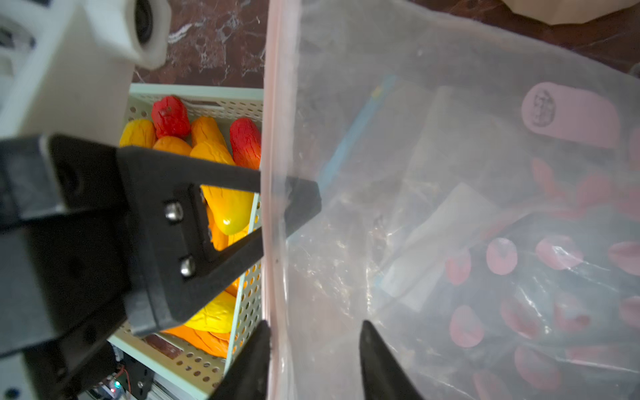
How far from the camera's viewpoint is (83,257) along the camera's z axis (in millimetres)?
67

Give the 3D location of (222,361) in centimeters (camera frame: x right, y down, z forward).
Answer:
(-12.4, 20.5, 30.7)

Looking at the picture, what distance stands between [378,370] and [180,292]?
0.246 ft

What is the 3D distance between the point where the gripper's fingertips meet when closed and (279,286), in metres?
0.024

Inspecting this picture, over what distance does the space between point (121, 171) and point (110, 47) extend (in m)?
0.050

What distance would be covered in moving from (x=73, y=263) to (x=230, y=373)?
0.177 feet

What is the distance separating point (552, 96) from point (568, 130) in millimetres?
36

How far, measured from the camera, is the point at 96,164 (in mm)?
71

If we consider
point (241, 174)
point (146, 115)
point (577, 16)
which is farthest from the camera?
point (146, 115)

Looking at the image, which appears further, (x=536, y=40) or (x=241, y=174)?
(x=536, y=40)

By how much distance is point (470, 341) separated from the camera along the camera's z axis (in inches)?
9.35

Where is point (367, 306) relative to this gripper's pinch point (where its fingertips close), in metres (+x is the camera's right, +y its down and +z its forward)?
(0.067, 0.070, 0.181)

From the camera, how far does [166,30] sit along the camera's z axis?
0.372 feet

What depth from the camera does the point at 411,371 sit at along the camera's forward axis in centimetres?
25.7

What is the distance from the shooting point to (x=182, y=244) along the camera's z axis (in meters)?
0.089

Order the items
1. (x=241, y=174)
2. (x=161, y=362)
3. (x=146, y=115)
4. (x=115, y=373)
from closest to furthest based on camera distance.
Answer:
1. (x=241, y=174)
2. (x=161, y=362)
3. (x=146, y=115)
4. (x=115, y=373)

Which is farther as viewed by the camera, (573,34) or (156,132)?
(156,132)

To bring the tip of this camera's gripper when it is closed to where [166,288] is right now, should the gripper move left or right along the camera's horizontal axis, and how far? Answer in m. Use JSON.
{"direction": "left", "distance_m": 0.055}

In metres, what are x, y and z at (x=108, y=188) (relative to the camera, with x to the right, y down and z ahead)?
(-0.067, -0.004, 0.073)

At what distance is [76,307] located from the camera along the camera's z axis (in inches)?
2.46

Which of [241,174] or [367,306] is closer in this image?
[241,174]

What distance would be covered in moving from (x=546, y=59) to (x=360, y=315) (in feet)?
1.064

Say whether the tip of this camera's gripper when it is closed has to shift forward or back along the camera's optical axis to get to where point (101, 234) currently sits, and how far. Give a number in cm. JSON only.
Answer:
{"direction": "back", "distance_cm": 2.1}

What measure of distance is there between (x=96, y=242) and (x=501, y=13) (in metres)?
0.381

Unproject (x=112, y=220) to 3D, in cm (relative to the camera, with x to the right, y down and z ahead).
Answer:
(-7.1, 0.7, 8.0)

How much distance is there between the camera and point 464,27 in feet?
0.830

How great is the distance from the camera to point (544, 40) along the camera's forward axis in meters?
0.230
